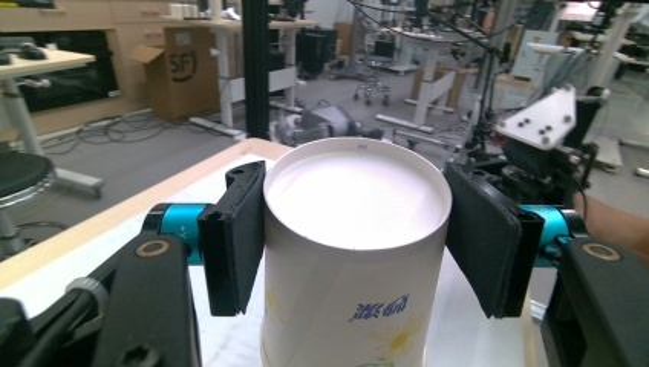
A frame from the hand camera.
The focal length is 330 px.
As for the spot at (x=516, y=116) and the spot at (x=276, y=58), the farther away is the spot at (x=276, y=58).
Measured from the camera, the spot at (x=394, y=51) is 3.7 metres away.
Measured from the camera, the spot at (x=69, y=28) is 2.1 metres away.
From the spot at (x=78, y=19) to the spot at (x=118, y=121) it is 0.7 metres.
Seen from the camera, the spot at (x=280, y=112) lies at a depth of 2.5 metres.
The scene depth at the spot at (x=118, y=121) is 2.4 metres.
From where the picture was taken, the spot at (x=78, y=19) is about 2.1 metres away.
